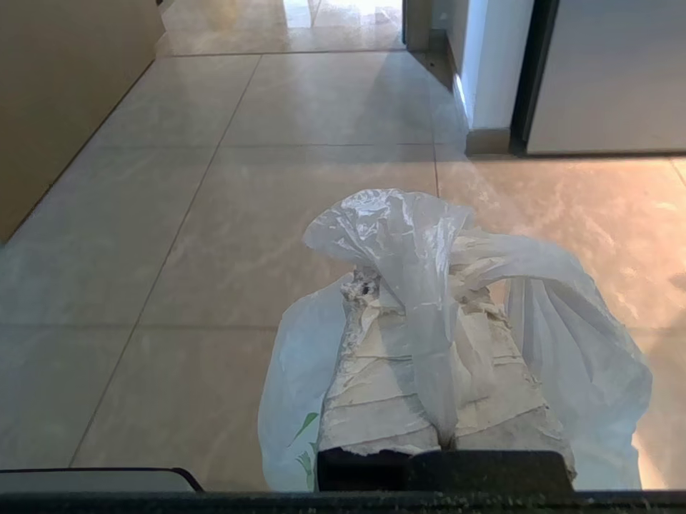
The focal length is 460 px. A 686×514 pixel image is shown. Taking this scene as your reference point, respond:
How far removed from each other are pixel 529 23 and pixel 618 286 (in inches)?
24.35

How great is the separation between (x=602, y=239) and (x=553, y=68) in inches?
16.23

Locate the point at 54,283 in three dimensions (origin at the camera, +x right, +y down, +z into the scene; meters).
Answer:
(-0.632, 0.058, 1.055)

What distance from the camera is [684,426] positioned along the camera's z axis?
2.334 feet

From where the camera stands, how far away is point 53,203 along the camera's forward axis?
1.254 metres

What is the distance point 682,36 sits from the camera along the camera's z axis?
3.178 ft

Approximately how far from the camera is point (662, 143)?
3.814 feet

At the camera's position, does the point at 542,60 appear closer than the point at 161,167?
Yes

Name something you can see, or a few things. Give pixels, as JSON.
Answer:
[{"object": "thin white trash bag", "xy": [582, 343]}]

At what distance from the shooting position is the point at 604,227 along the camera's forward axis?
103.0 cm

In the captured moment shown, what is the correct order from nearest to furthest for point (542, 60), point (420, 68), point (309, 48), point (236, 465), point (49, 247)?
point (236, 465), point (542, 60), point (49, 247), point (420, 68), point (309, 48)

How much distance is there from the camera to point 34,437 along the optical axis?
808 millimetres

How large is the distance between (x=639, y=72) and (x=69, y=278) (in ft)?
4.534

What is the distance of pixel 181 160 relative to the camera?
134.8 centimetres

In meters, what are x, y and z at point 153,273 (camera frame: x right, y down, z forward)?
(-0.416, 0.037, 1.050)

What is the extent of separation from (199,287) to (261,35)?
4.429ft

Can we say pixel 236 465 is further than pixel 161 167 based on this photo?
No

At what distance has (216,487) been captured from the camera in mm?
720
